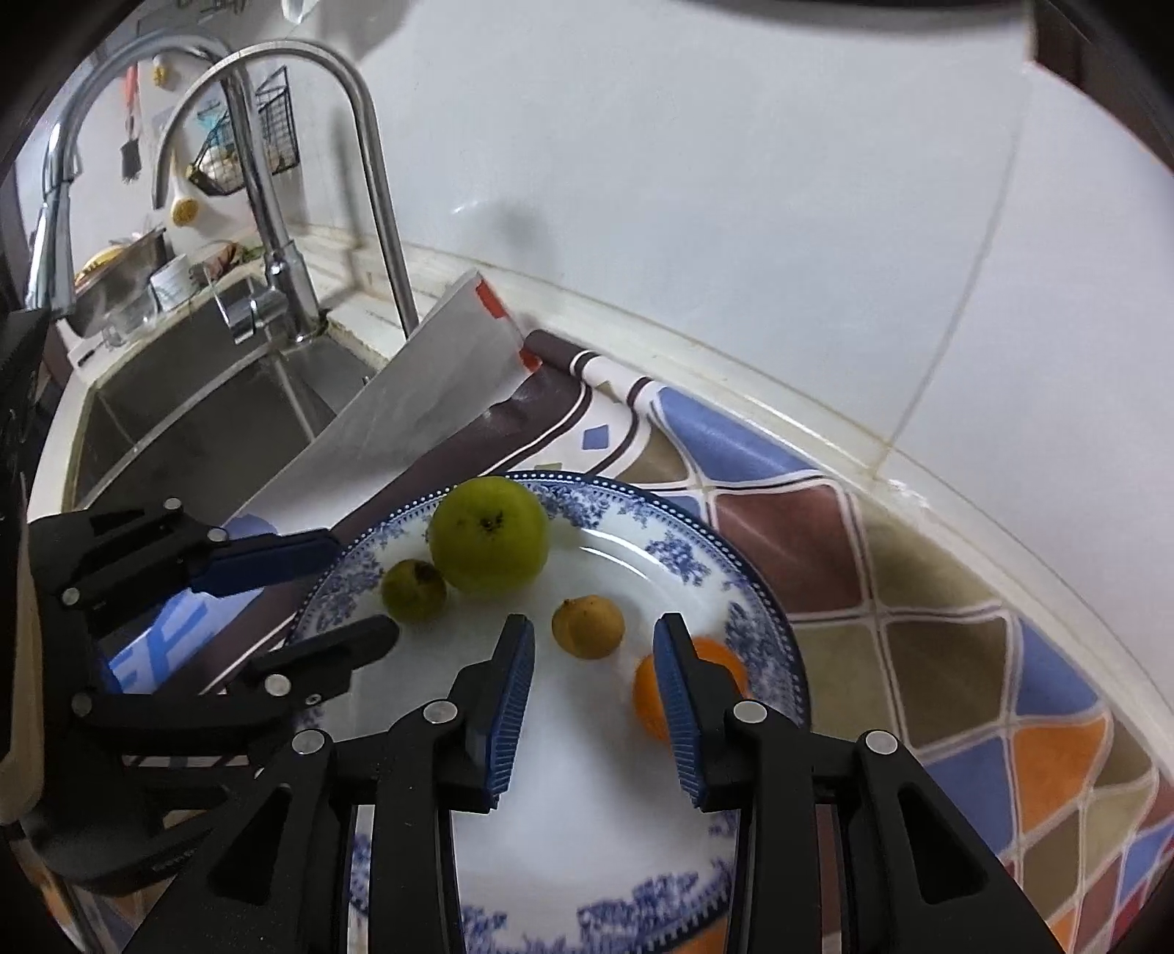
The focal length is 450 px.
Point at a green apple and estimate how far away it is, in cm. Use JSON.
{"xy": [486, 531], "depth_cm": 16.4}
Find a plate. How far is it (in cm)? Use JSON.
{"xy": [593, 856], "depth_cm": 12.5}
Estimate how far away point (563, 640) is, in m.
0.17
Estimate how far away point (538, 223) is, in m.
0.23
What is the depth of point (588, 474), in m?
0.22
